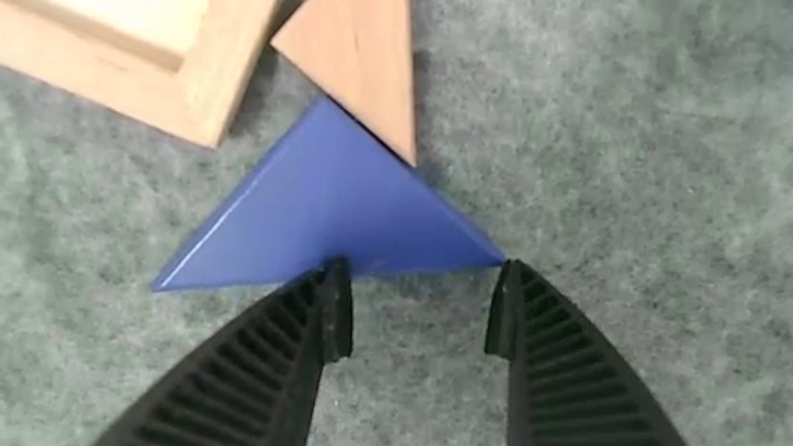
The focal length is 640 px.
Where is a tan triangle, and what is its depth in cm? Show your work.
Position in the image: (360, 34)
Opposite edges: (276, 34), (410, 29)
Size in the image = √((410 - 276)² + (34 - 29)²) = 134 px
Real size ≈ 2.3 cm
Distance = focal length · real size / size in the image = 640 · 2.3 / 134 = 11.0 cm
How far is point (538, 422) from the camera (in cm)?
8.5
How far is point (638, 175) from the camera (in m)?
0.131
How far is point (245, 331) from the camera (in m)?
0.099
